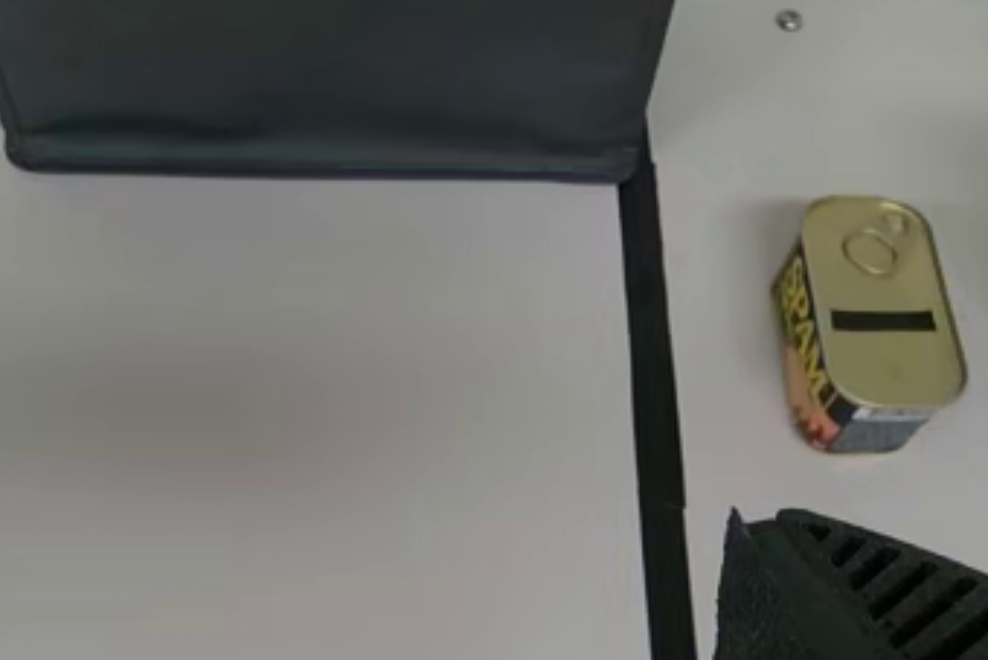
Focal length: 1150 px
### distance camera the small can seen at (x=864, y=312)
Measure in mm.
Somewhere near 462 mm.

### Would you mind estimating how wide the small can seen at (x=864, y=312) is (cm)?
About 7 cm across.

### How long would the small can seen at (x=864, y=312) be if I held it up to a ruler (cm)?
Best guess, 11 cm.

